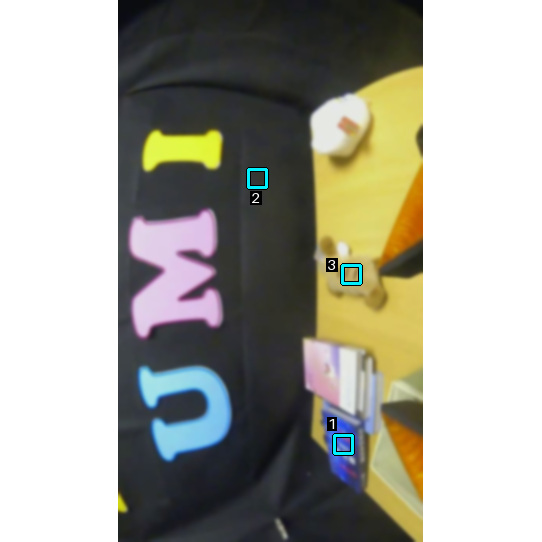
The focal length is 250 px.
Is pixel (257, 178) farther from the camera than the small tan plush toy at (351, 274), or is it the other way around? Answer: Pixel (257, 178).
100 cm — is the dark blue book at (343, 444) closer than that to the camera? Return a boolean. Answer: True
